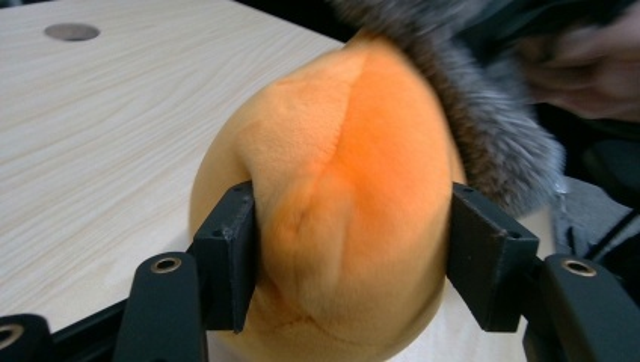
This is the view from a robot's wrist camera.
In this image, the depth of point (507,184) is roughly 4.9in.
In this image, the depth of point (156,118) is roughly 11.0in.
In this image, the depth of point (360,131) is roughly 3.3in.
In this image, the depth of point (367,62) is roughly 3.7in.
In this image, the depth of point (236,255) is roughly 2.9in.
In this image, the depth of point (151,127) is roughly 10.7in.
